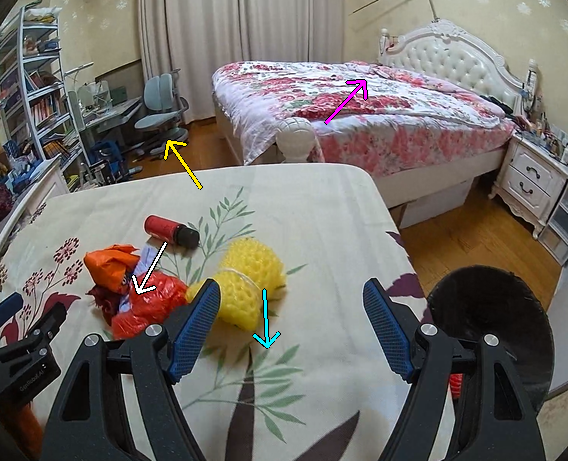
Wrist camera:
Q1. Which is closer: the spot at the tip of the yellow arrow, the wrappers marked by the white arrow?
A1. Looks like the wrappers marked by the white arrow.

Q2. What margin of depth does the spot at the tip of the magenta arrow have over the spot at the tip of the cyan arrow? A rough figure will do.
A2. 843 mm more distance.

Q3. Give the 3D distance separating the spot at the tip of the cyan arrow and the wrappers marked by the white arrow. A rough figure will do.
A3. Best guess: 102 mm.

